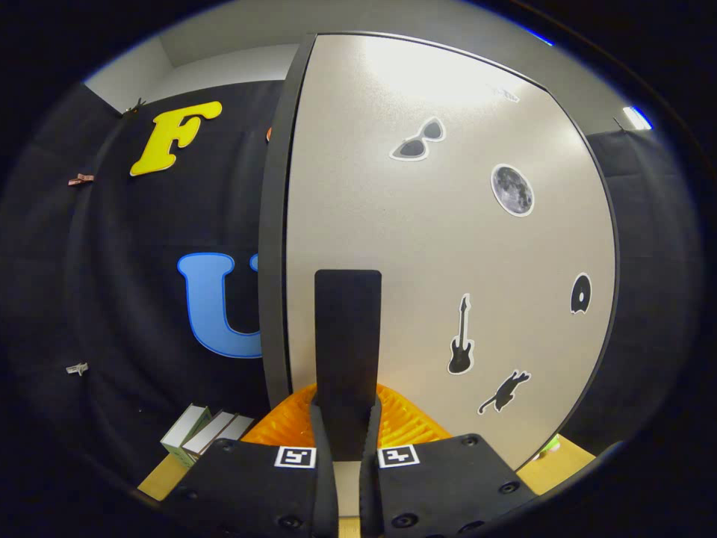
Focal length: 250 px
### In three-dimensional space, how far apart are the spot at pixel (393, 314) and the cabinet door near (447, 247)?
~0.06 m

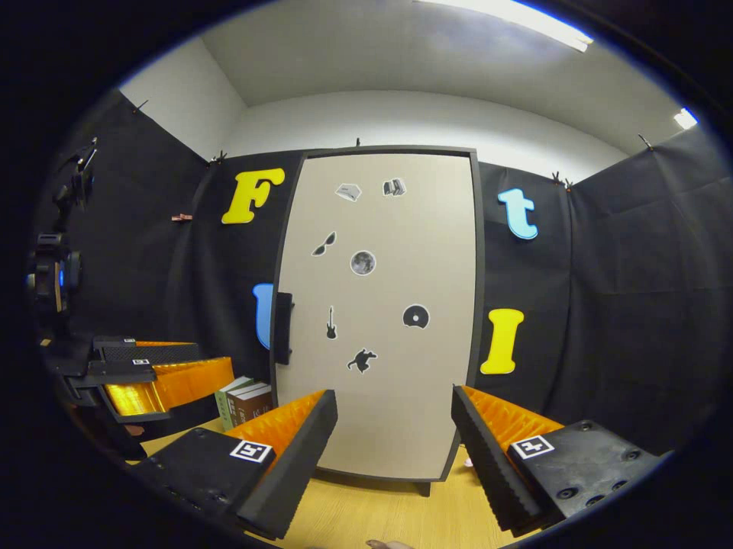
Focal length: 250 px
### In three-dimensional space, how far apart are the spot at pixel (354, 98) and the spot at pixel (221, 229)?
~1.07 m

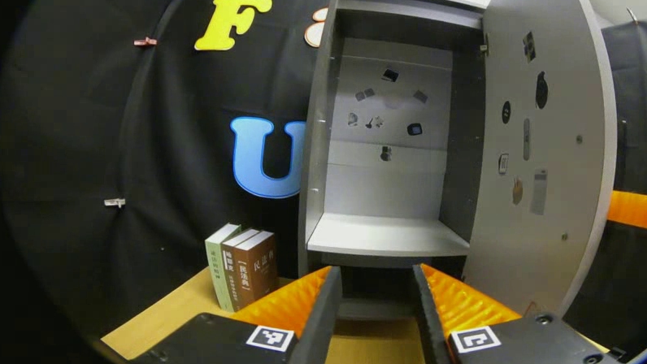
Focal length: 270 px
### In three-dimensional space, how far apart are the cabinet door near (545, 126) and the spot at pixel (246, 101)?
~0.89 m

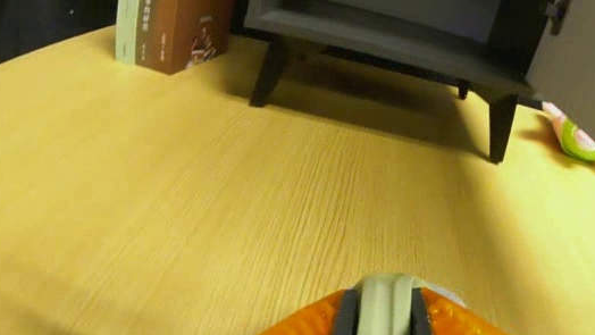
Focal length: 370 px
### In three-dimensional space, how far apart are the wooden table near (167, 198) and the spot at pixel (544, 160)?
~0.50 m

